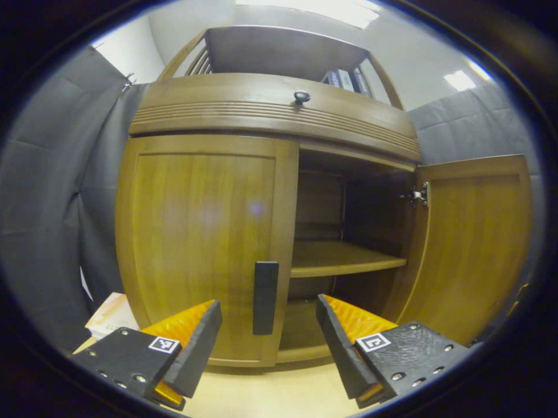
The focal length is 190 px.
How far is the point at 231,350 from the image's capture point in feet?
0.88

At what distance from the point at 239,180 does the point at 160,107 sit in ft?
0.73

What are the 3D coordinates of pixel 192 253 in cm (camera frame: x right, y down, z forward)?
(-13.0, 7.7, 25.0)

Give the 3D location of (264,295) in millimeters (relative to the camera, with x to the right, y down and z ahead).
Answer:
(-19, 140, 237)

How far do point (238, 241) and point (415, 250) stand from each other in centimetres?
35.4

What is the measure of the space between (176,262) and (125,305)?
1.457ft

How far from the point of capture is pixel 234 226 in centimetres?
26.2

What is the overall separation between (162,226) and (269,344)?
32.9 cm

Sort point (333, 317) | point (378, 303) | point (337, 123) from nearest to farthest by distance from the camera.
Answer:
1. point (333, 317)
2. point (337, 123)
3. point (378, 303)

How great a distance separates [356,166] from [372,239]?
245 millimetres

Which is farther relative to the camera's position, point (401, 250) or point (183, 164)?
point (401, 250)

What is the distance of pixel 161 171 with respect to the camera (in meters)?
0.24

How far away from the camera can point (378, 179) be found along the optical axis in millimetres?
478

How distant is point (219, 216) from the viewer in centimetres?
25.7

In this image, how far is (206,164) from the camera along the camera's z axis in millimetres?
251

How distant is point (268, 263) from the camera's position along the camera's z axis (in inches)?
9.24

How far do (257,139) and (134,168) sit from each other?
20.6 cm

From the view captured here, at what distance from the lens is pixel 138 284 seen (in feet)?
0.74

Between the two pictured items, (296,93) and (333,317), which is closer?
(333,317)

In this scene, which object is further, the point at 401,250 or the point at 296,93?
the point at 401,250

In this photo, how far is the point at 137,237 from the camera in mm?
229

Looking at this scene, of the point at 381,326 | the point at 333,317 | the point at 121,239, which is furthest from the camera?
the point at 121,239

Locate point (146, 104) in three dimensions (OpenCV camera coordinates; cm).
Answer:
(-24.0, -22.5, 22.5)
